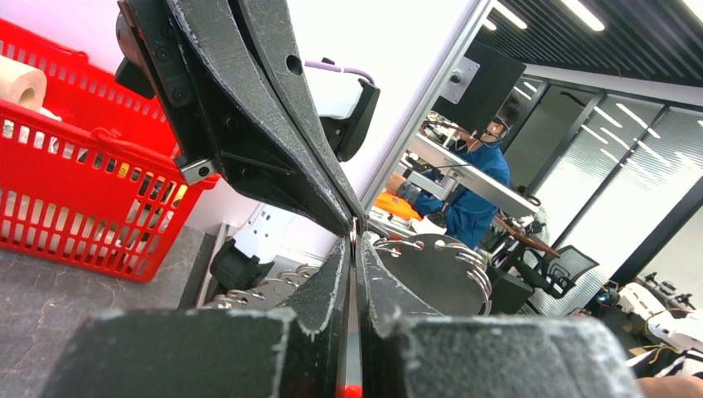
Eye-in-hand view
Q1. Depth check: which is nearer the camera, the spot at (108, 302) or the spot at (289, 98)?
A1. spot at (289, 98)

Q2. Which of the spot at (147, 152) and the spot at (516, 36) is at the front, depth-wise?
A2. spot at (147, 152)

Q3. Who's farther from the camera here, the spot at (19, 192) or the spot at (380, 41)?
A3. spot at (380, 41)

